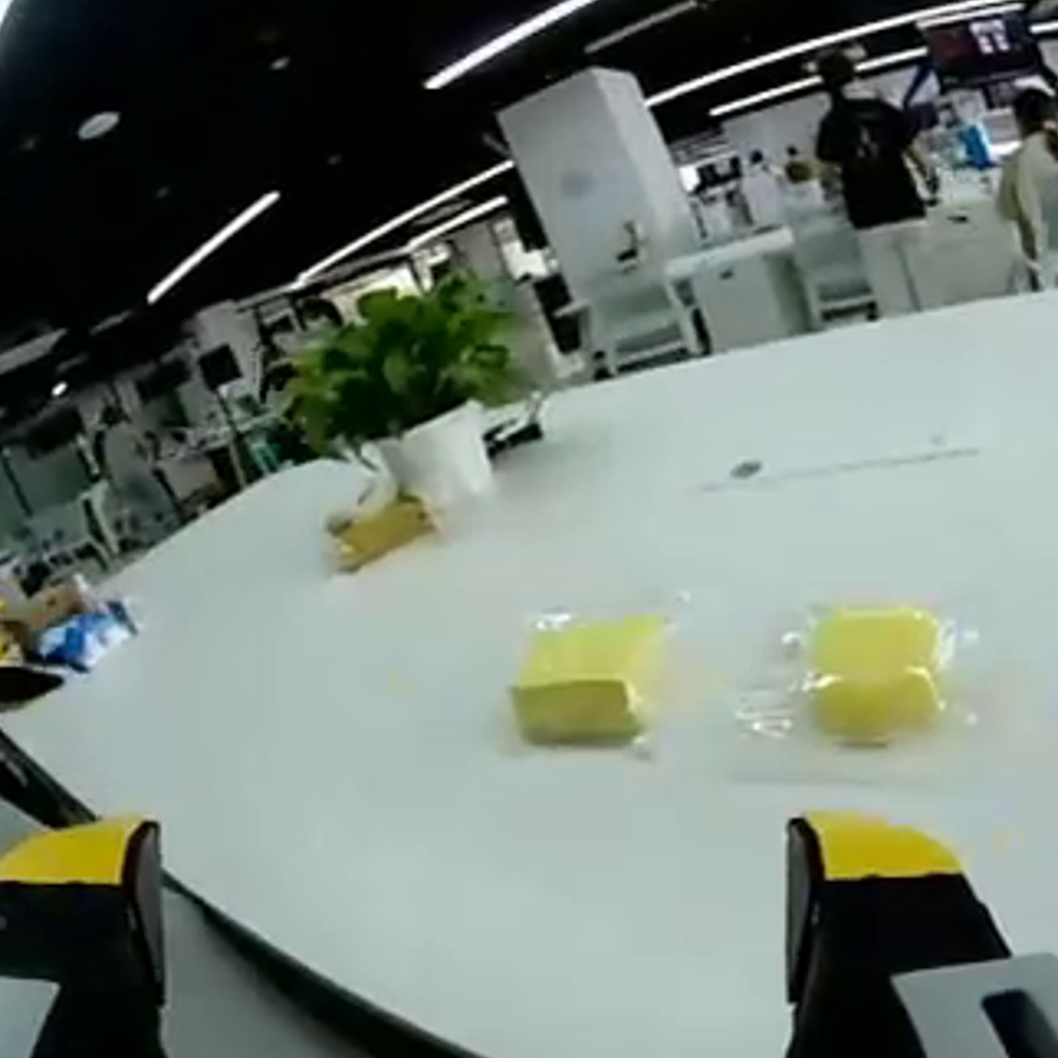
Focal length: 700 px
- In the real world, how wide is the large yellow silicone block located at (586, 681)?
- 8.8 cm.
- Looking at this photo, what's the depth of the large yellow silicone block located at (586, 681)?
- 40.9 cm.
